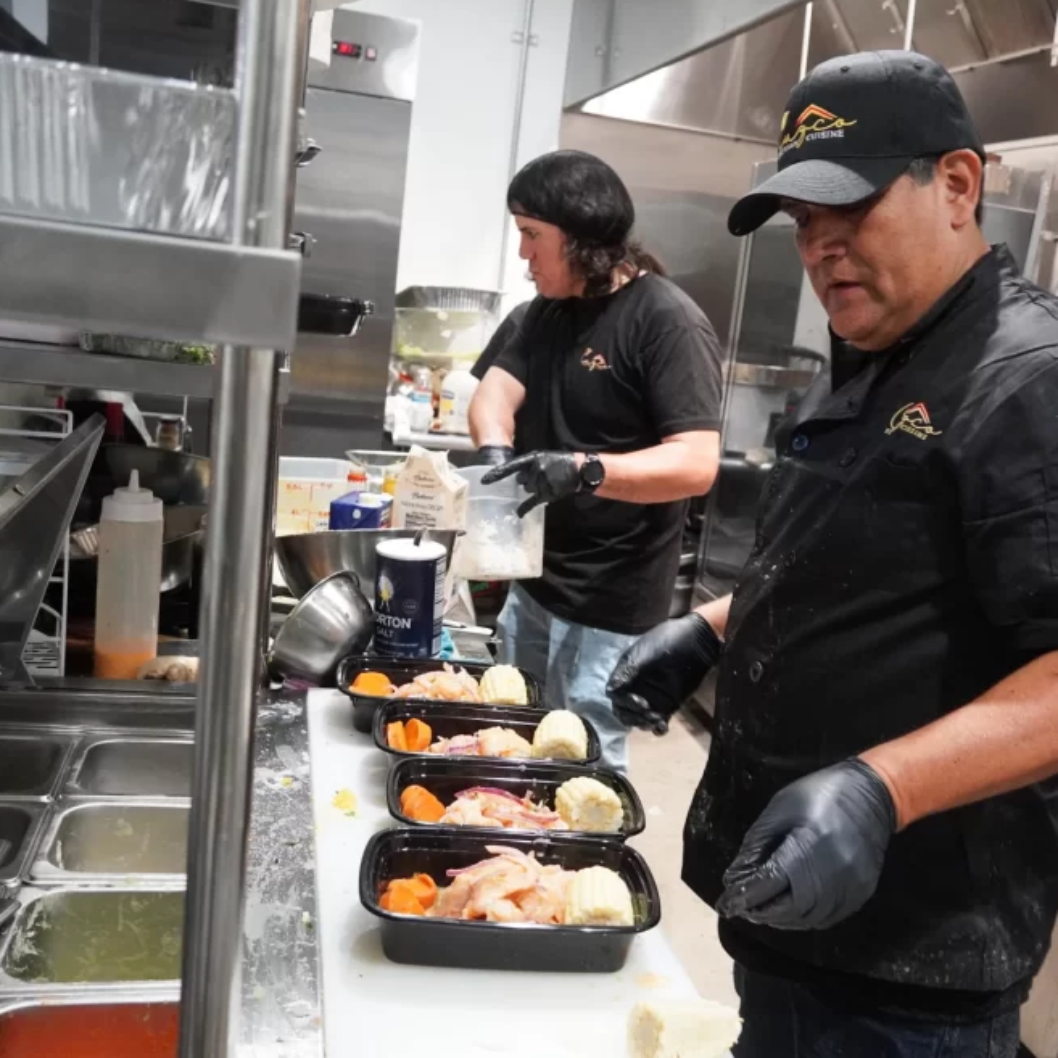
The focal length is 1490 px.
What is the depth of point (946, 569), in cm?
129.6
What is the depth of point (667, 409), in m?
2.202
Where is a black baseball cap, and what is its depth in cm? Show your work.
Location: (859, 131)
Edges: (727, 219), (950, 78)
Size in pixels = √((950 - 727)² + (219 - 78)²) = 264 px
Physical size ≈ 23.5 cm
Depth = focal length · physical size / size in pixels = 1490 · 23.5 / 264 = 132.6 cm
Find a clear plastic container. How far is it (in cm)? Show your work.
Location: (128, 580)
Edges: (121, 678), (136, 471)
Size in pixels = √((136 - 121)² + (678 - 471)²) = 208 px
Physical size ≈ 24.2 cm
Depth = focal length · physical size / size in pixels = 1490 · 24.2 / 208 = 173.4 cm
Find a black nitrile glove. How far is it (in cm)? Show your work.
Location: (812, 851)
Edges: (744, 920), (881, 781)
Size in pixels = √((881 - 744)² + (920 - 781)²) = 195 px
Physical size ≈ 15.6 cm
Depth = focal length · physical size / size in pixels = 1490 · 15.6 / 195 = 119.2 cm
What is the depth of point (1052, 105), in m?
3.047
